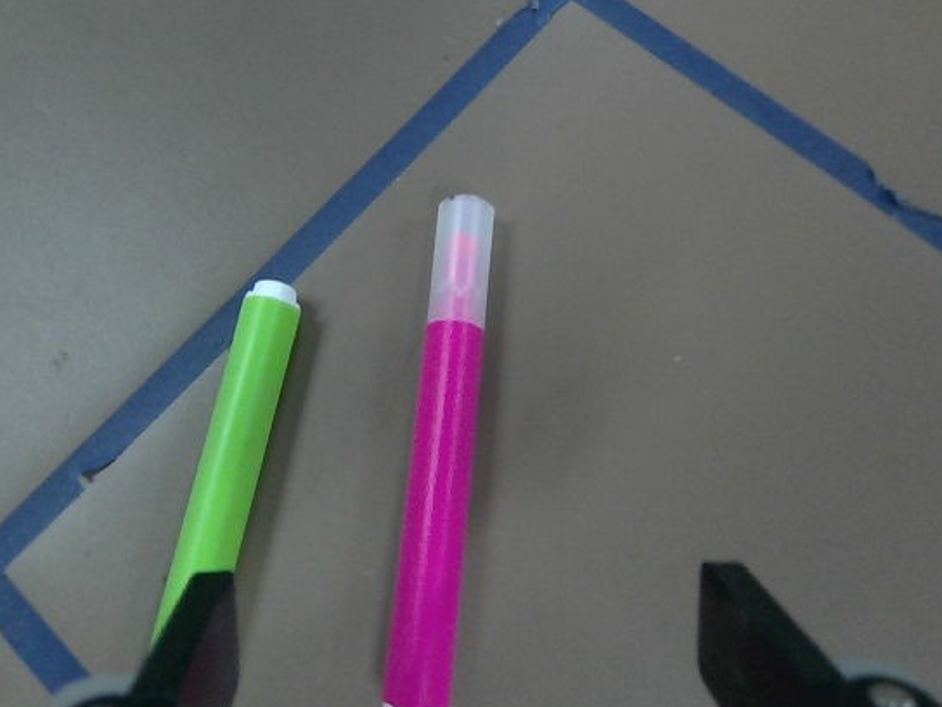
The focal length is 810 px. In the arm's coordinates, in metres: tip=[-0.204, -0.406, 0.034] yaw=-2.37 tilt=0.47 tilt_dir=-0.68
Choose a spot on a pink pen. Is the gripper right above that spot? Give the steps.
Pink pen: at (442, 527)
Spot straight below the gripper: (463, 591)
Error right in the image ≈ -0.004 m
Error up in the image ≈ 0.015 m
Image right, in the arm's axes = (cos(yaw), sin(yaw)) = (cos(-2.37), sin(-2.37)) = (-0.717, -0.697)
Image up, in the arm's axes = (-sin(yaw), cos(yaw)) = (0.697, -0.717)
Move = error right × image right + error up × image up = -0.004 × (-0.717, -0.697) + 0.015 × (0.697, -0.717) = (0.013, -0.008) m
Target = tip + move = (-0.204, -0.406) + (0.013, -0.008) = (-0.191, -0.414) m
Length of the move = √(0.013² + (-0.008)²) = 0.015 m
Lined up (within 0.02 m)? 0.015 < 0.02, so yes
